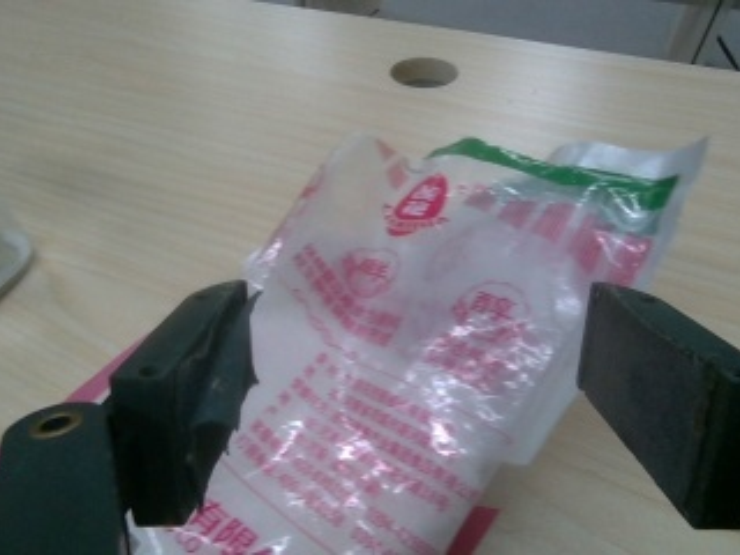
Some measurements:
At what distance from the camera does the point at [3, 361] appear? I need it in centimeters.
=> 20.7
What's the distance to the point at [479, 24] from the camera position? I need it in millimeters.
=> 2056
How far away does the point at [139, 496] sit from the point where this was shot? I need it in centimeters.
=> 6.7
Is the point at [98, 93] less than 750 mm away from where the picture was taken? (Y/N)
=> Y
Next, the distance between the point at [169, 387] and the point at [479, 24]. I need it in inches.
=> 90.7
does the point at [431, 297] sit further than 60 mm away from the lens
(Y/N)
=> Y
